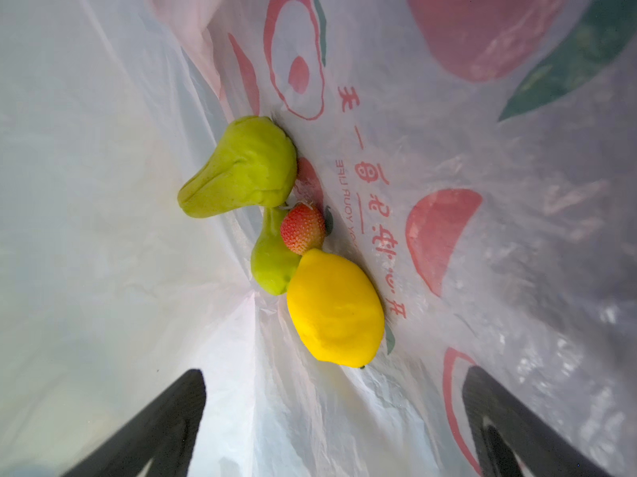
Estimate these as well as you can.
Prompt: Which sideways direction should the gripper take to line up with the strawberry at (303, 229)? Return JSON.
Response: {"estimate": "left"}

Prompt: Is the gap between the gripper fingertips and the yellow lemon larger than 1.5 inches, measured in a straight line? Return JSON.
Response: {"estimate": true}

Prompt: To drag the strawberry at (303, 229) across to the yellow lemon, does it go up or down in the image? Return JSON.
Response: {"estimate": "down"}

